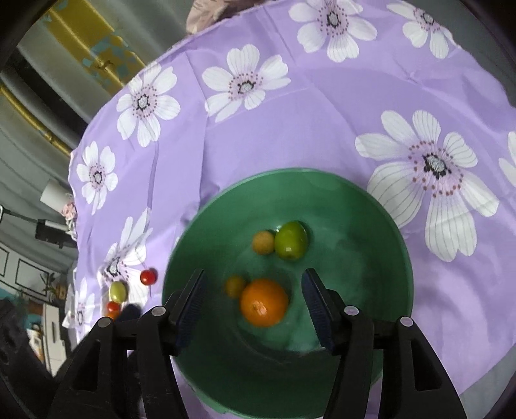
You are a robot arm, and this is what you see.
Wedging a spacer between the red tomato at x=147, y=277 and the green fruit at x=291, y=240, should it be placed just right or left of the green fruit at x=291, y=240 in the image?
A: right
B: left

B

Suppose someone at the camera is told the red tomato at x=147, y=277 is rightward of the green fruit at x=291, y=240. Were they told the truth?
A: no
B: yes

A

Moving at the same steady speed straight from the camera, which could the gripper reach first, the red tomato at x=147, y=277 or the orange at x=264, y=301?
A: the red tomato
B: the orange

B

